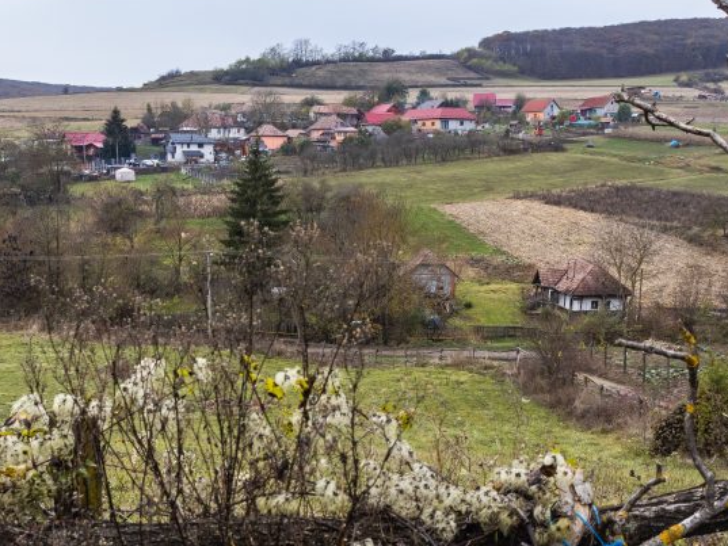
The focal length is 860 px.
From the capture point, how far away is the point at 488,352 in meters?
35.2

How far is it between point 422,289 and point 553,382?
12080mm

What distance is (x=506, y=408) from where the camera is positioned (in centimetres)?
2665

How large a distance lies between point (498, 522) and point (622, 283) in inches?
1639

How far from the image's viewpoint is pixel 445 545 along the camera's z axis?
301 centimetres

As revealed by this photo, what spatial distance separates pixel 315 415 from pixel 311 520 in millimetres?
428

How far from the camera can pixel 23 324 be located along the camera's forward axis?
35685 millimetres

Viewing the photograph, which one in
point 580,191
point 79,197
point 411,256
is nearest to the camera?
point 411,256

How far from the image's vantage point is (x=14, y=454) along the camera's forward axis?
10.2 feet

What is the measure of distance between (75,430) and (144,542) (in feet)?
1.61

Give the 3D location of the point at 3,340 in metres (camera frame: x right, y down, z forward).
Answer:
(-14.06, 2.64, 32.88)

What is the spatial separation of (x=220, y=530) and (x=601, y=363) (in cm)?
3048

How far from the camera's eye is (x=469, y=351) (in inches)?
1398

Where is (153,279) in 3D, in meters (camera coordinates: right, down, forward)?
(-9.42, 0.31, 38.24)

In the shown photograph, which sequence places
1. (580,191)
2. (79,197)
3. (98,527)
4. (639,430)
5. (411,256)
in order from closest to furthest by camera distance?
1. (98,527)
2. (639,430)
3. (411,256)
4. (79,197)
5. (580,191)

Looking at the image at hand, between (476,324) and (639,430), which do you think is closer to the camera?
(639,430)

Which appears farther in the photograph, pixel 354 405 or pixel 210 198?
pixel 210 198

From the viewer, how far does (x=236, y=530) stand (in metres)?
2.94

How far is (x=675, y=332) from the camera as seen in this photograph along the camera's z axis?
34.2 m

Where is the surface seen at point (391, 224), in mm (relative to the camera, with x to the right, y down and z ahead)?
(1411, -2549, 45838)

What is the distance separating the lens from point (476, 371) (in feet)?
105

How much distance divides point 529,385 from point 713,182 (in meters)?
45.4

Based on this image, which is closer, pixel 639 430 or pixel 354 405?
pixel 354 405
